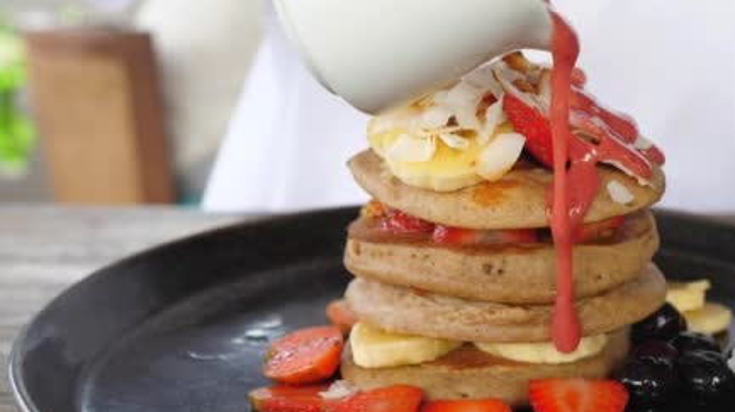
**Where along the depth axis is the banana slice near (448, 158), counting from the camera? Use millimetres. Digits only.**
461

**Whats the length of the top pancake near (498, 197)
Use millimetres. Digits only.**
91

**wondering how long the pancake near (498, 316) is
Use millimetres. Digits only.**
96

